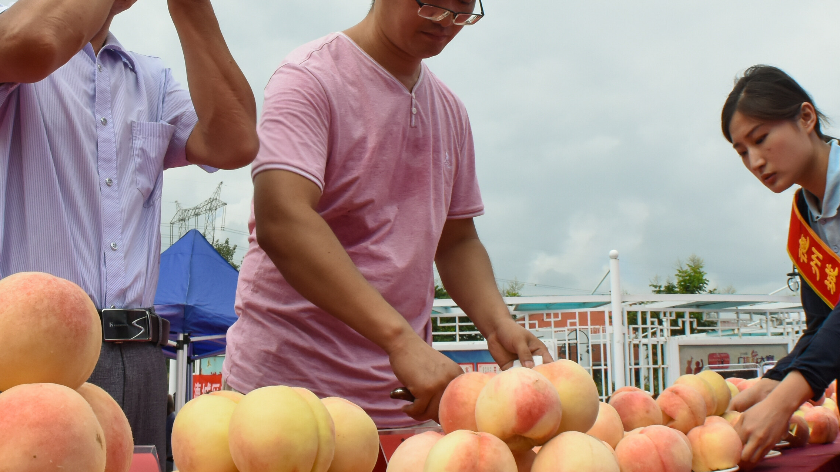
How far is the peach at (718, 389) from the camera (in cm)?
207.4
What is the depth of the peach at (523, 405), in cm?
125.6
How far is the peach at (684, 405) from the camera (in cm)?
186.2
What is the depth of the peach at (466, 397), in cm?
135.4
